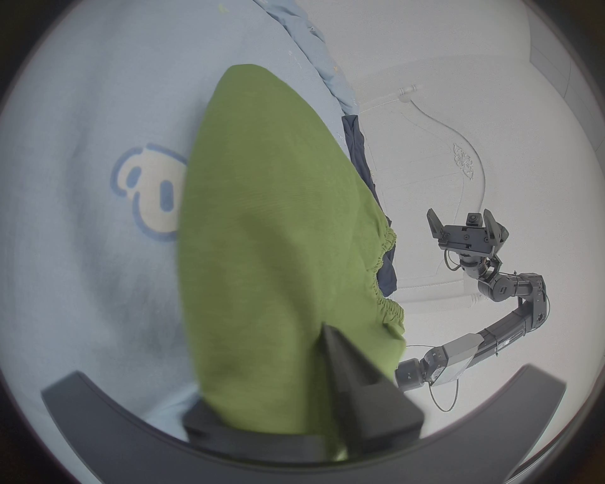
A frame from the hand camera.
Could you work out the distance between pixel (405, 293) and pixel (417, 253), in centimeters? About 21.1 cm, straight-line.
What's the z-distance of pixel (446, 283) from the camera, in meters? Its depth is about 0.612 m.
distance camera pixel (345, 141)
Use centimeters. The camera is 44.0 cm from pixel (345, 141).
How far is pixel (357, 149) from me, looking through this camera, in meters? Roughly 0.476 m.
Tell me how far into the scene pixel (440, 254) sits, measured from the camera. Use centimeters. 64.6 cm.
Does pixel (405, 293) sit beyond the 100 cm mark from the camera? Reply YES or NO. NO
